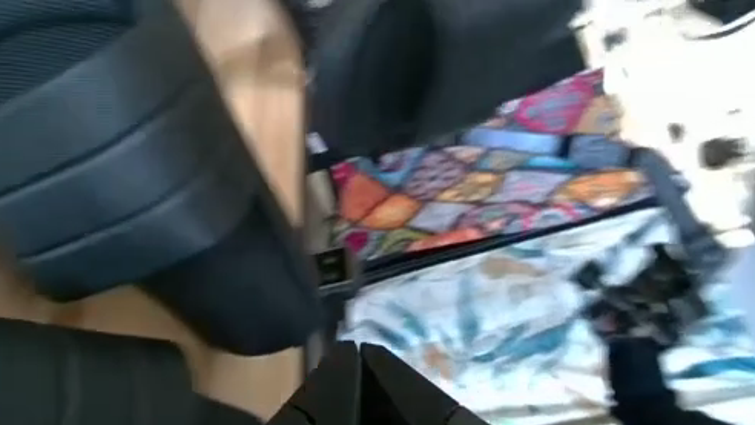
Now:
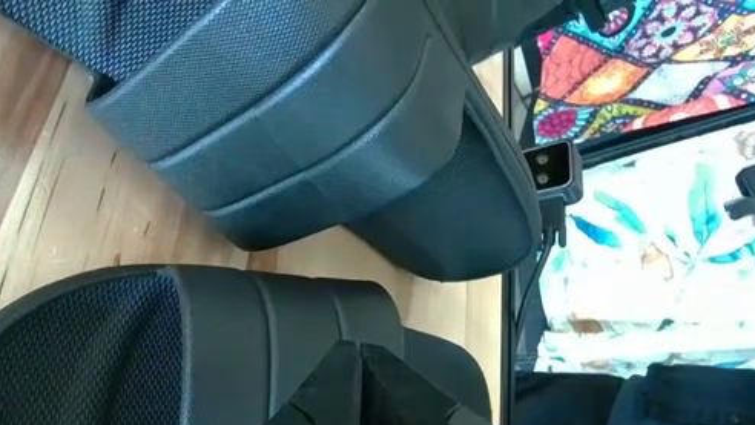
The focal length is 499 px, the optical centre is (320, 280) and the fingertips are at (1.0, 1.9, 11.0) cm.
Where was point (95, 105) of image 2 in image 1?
out of view
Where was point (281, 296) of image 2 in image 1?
[83, 347]
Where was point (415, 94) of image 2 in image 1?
[216, 174]
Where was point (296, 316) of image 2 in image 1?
[96, 362]
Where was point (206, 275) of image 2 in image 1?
[5, 325]
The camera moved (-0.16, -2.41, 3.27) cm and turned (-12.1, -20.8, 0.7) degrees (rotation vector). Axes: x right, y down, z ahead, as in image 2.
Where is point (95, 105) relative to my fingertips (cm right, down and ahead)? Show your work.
In image 1: out of view, so can't triangulate
Depth ~ 14.1 cm
Right of the camera = (x - centre x) * depth / focal length = (95 - 320) * 14.1 / 499 = -6.4 cm
Down from the camera = (y - centre y) * depth / focal length = (105 - 280) * 14.1 / 499 = -4.9 cm
Offset = (right, down, depth) - fingertips = (-6.4, -4.9, 14.1) - (1.0, 1.9, 11.0) = (-7.4, -6.8, 3.1) cm
Is that point where the fingertips would close? no
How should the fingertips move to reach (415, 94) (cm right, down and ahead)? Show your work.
In image 1: (216, 174)
Lens distortion: small
Corrected for the turn = (216, 174) rotated by (12.1, 20.8, -0.7) degrees = (397, 58)
Parallax in y = 58 - 94 = -36 px
Pixels from centre = 58 - 280 = -222 px
Depth = (focal length * move down - pixels from centre * move ahead) / parallax = (499 * (-2.41) - (-222) * 3.27) / (-36) = (-1202.59 - (-725.94)) / (-36) = -476.65 / (-36) = 13.2 cm
Right of the camera = (x - centre x) * depth / focal length = (415 - 320) * 13.2 / 499 = 2.5 cm
Down from the camera = (y - centre y) * depth / focal length = (94 - 280) * 13.2 / 499 = -4.9 cm
Offset = (right, down, depth) - fingertips = (2.5, -4.9, 13.2) - (1.0, 1.9, 11.0) = (1.5, -6.8, 2.2) cm
Is that point where the fingertips would close? no
